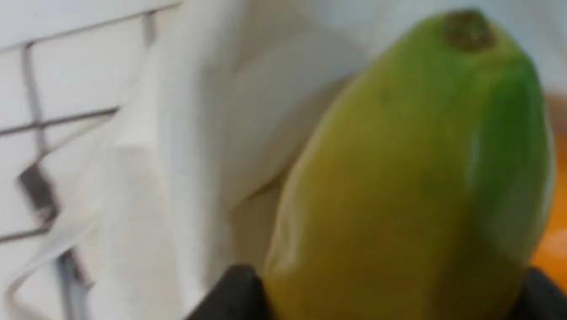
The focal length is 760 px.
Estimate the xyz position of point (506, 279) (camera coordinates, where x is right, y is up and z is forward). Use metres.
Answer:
(0.032, -0.017, 0.109)

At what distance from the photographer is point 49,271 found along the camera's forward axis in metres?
0.30

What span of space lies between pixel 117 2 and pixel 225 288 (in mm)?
202

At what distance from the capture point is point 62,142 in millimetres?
301

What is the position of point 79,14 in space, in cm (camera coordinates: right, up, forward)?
(-7.4, 5.3, 28.9)

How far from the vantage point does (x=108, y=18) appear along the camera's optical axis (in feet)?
0.97

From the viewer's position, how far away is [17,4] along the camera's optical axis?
0.28 meters

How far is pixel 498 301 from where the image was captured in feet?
0.36

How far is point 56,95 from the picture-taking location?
302 mm

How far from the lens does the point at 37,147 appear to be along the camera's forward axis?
303mm

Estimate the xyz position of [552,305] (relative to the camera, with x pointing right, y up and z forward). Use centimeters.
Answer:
(3.5, -1.9, 9.8)

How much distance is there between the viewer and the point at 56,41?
0.30m

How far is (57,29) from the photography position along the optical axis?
29.4 centimetres

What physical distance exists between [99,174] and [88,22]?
5.8 cm
